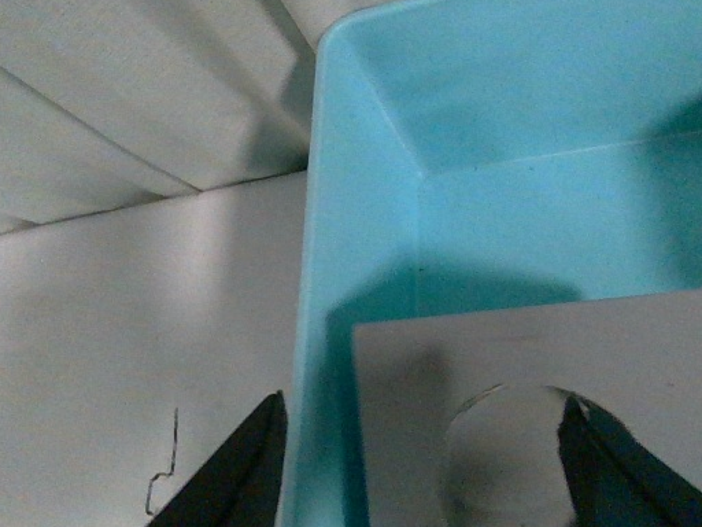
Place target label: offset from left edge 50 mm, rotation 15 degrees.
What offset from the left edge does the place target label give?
50 mm
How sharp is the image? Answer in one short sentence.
The image is somewhat soft and grainy.
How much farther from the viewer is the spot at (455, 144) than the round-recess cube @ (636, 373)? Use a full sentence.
Relative to the round-recess cube @ (636, 373), the spot at (455, 144) is further back by 124 mm.
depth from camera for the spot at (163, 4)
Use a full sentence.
From where the picture was taken, the spot at (163, 4) is about 198 mm away.
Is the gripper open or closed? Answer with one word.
Open
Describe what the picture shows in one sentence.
Two dark gripper fingers are seen from above a light blue open box holding a grey object with a round feature on its top, on a pale surface beside some folded light fabric.
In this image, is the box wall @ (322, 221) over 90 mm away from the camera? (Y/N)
Y
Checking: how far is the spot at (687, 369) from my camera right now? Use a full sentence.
Seen from the camera, the spot at (687, 369) lies at a depth of 134 mm.
